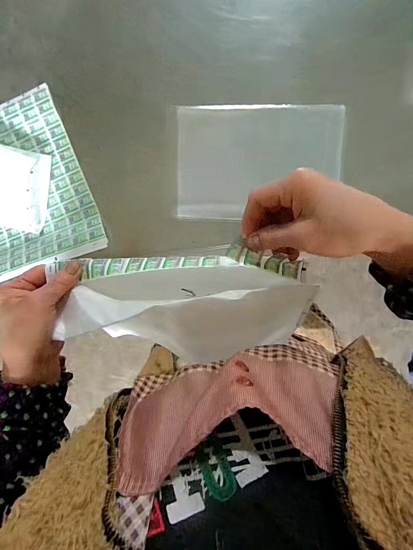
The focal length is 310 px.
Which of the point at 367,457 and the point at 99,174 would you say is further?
the point at 99,174

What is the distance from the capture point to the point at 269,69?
542 mm

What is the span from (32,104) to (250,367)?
1.718ft

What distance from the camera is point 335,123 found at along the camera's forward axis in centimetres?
45.8

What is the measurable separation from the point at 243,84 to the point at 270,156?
174 mm

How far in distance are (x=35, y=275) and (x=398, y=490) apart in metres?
0.345

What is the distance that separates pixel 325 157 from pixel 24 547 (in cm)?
53.7

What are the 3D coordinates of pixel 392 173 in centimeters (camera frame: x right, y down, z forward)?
(31.8, -17.4, 52.7)

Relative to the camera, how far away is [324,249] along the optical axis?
24.6cm

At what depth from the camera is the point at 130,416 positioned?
0.939ft

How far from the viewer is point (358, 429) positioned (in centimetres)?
21.4

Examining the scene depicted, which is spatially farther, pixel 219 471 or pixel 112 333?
pixel 112 333

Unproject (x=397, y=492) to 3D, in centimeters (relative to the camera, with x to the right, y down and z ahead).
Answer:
(10.6, 12.1, 17.4)

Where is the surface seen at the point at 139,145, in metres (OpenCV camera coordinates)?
(-0.126, -0.244, 0.570)

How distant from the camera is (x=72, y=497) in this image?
0.660ft

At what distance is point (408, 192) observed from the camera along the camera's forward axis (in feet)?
1.681

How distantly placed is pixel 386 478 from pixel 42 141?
23.37 inches

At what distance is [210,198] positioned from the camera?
0.511 metres

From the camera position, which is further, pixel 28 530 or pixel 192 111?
pixel 192 111

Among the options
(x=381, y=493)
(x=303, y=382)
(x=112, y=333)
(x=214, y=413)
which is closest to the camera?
(x=381, y=493)

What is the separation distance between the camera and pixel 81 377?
1.320 meters

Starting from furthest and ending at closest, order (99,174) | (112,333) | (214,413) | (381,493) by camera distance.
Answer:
1. (99,174)
2. (112,333)
3. (214,413)
4. (381,493)

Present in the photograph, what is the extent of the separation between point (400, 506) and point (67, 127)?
58.5 cm
